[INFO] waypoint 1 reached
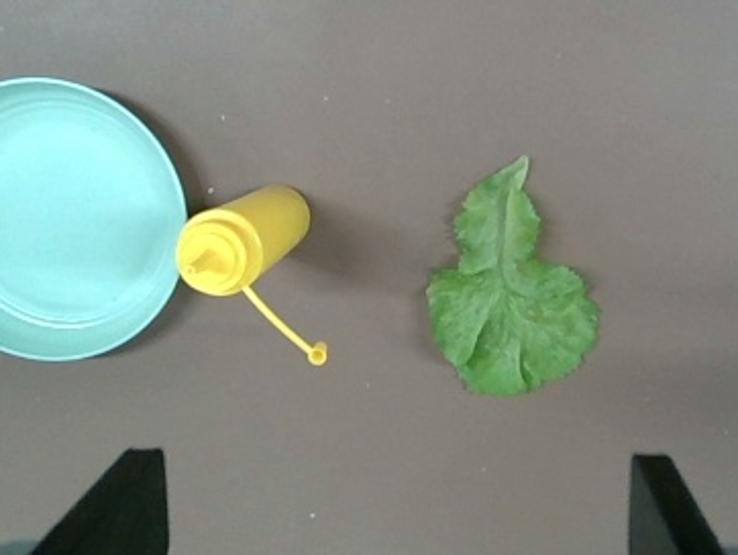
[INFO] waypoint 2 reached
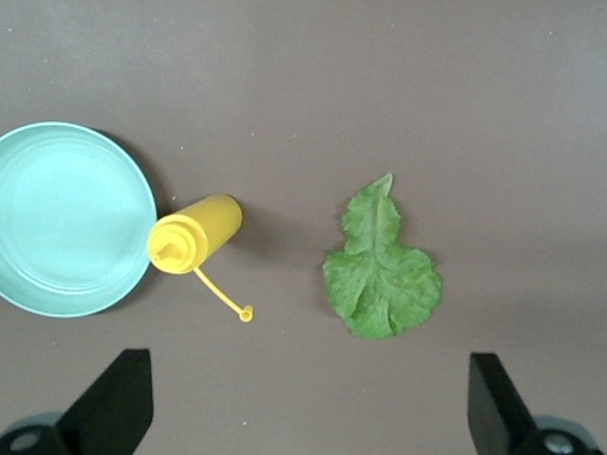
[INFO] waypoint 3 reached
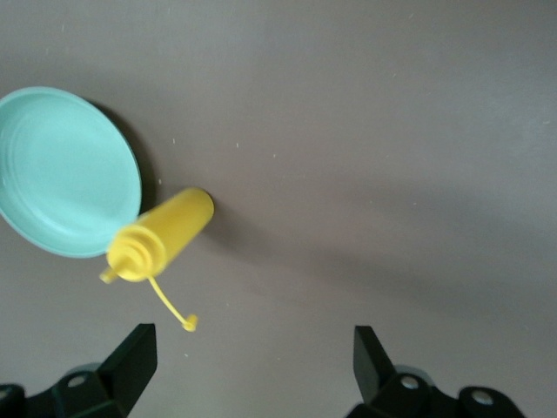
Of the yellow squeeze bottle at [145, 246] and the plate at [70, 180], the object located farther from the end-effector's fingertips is the plate.
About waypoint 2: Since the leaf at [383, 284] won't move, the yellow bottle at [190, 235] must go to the right in the image to meet it.
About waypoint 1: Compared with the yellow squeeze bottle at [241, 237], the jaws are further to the right in the image.
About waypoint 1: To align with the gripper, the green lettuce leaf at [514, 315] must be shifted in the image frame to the left.
